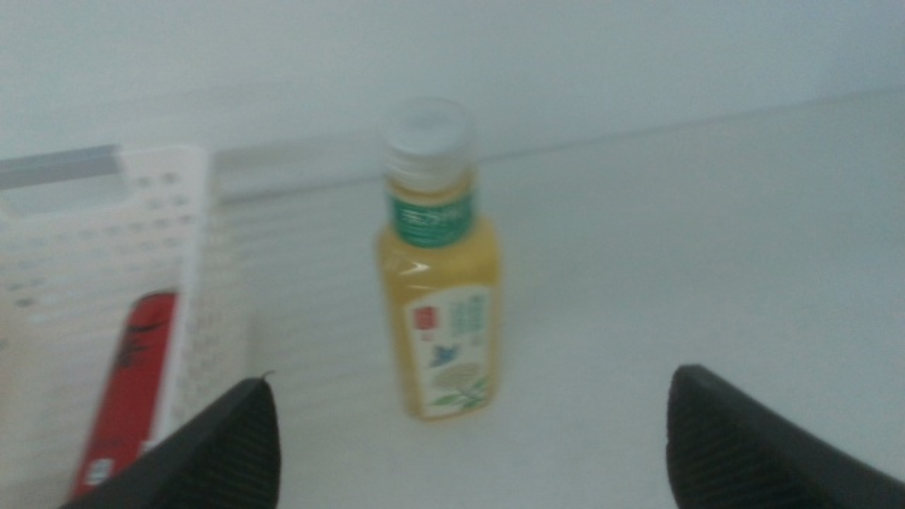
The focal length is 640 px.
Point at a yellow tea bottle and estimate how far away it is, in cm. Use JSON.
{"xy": [440, 276], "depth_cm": 30.1}
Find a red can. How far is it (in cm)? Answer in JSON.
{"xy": [129, 389], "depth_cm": 35.7}
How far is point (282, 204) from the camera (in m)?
0.569
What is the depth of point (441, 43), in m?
0.487
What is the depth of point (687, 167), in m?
0.566
